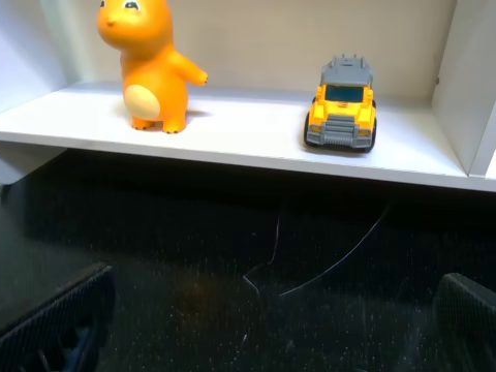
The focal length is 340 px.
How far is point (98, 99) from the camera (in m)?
0.456
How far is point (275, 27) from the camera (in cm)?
42.6
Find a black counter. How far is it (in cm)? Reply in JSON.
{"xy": [276, 247], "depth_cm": 33.5}
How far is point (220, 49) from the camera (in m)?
0.460
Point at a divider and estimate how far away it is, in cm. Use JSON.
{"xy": [478, 83], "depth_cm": 27.2}
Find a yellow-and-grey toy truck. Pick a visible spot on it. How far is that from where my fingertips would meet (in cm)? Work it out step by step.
Where the fingertips would meet: pixel (259, 310), depth ≈ 9.6 cm
Yellow-and-grey toy truck: pixel (343, 103), depth ≈ 28.7 cm
Ahead = object depth - fingertip depth = 28.7 - 9.6 = 19.1 cm
Right of the fingertips ≈ 7.3 cm
Down from the fingertips ≈ -10.7 cm
Distance = √(ahead² + right² + down²) = √(19.1² + 7.3² + (-10.7)²) = 23.1 cm
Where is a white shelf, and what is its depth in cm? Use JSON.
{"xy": [244, 141], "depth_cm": 33.4}
